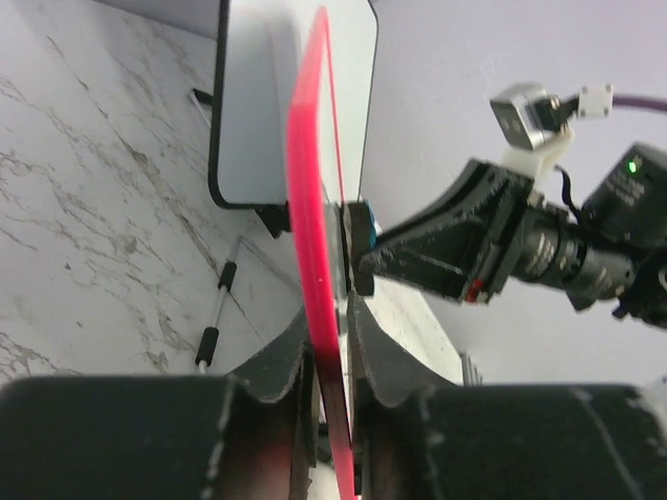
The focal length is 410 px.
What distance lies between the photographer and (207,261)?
12.50 inches

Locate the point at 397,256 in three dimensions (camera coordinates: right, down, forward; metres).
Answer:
(0.043, 0.004, 0.300)

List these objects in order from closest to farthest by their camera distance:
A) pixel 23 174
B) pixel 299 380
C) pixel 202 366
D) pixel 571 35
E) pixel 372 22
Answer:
pixel 299 380
pixel 23 174
pixel 202 366
pixel 372 22
pixel 571 35

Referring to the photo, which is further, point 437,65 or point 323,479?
point 437,65

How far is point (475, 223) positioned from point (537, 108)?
0.09m

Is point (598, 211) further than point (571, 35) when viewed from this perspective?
No

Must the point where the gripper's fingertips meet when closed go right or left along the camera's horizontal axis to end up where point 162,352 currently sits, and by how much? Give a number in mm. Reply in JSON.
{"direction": "left", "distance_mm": 104}

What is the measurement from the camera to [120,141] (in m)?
0.30

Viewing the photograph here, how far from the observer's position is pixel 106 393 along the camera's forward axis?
0.113 ft

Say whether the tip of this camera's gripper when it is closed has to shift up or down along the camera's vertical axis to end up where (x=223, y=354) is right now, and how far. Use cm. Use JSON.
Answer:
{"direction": "down", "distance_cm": 5.3}

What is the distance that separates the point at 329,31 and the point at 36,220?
347 millimetres

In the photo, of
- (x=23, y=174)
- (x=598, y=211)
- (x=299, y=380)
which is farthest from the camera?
(x=598, y=211)

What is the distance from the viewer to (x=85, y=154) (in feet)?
0.87

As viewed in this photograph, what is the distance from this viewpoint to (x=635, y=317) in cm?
32.1

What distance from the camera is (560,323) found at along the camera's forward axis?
2.728ft

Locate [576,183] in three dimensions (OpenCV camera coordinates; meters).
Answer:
(0.425, -0.121, 0.725)

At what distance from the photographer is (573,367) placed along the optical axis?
33.51 inches

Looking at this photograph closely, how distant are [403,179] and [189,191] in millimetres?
546

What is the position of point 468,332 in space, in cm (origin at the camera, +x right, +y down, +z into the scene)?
(28.5, 17.9, 90.1)

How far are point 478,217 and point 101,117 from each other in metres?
0.28

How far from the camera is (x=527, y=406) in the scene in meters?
0.03

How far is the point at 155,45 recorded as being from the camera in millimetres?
409

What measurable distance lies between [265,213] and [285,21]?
170 mm

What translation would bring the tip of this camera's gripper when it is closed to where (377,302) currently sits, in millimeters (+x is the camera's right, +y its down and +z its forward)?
(58, 57, 454)

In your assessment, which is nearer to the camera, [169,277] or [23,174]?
[23,174]

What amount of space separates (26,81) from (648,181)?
1.324 ft

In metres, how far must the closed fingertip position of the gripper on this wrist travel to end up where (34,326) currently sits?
0.15
